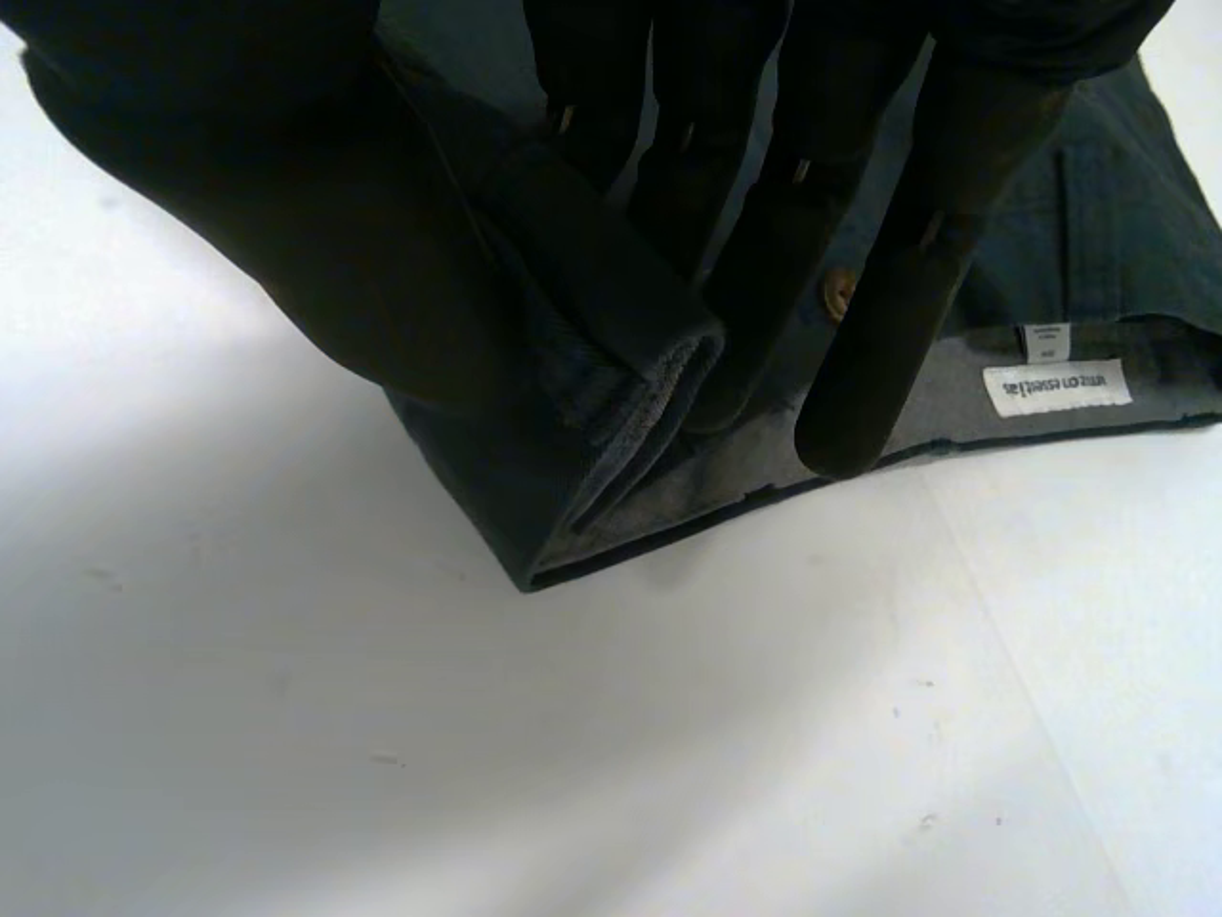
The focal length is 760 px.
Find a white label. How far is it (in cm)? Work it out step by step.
Location: (1056, 386)
Opposite edges: (1055, 363), (1059, 411)
Apparent size = √((1059 - 1055)² + (411 - 363)²) = 48 px
True size ≈ 1.6 cm
Depth = focal length × true size / apparent size = 760 × 1.6 / 48 = 25.3 cm
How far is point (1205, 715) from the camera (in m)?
0.237
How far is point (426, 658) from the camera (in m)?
0.174
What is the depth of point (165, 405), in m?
0.171
